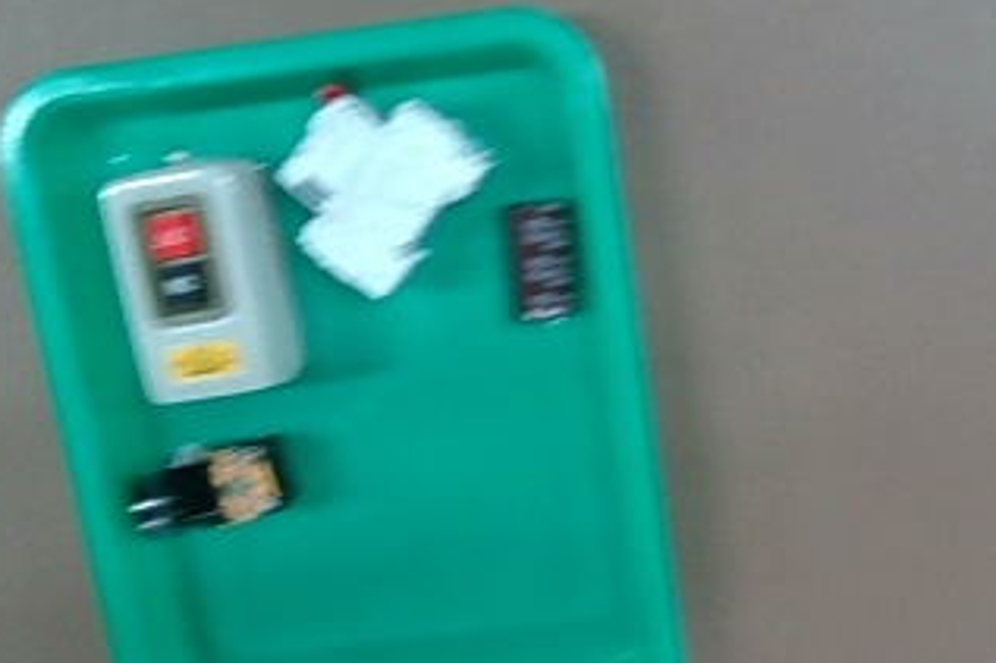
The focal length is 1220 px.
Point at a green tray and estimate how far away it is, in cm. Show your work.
Pixel: (410, 626)
Endpoints: (59, 444), (644, 360)
Size in pixels = sqrt((644 - 59)^2 + (444 - 360)^2) = 591 px
True size: about 26.6 cm
Depth = focal length * true size / size in pixels = 1220 * 26.6 / 591 = 54.9 cm
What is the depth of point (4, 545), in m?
0.584
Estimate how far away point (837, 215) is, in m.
0.542
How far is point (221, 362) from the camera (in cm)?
51.3
